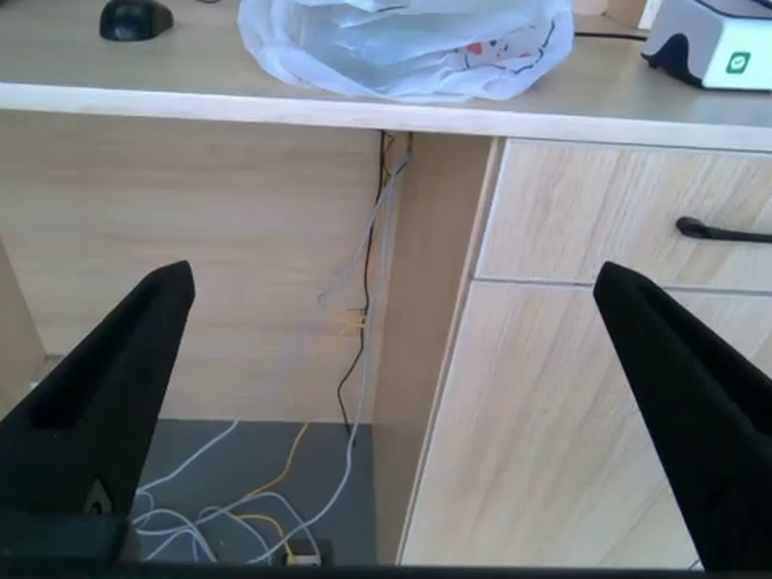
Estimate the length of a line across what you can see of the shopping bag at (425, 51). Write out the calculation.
Real size ~ 23.9 cm
Edges: (248, 51), (570, 51)
Size in pixels = 570 - 248 = 322 px
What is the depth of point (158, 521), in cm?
103.6
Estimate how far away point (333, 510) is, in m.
1.069
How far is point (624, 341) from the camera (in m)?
0.120
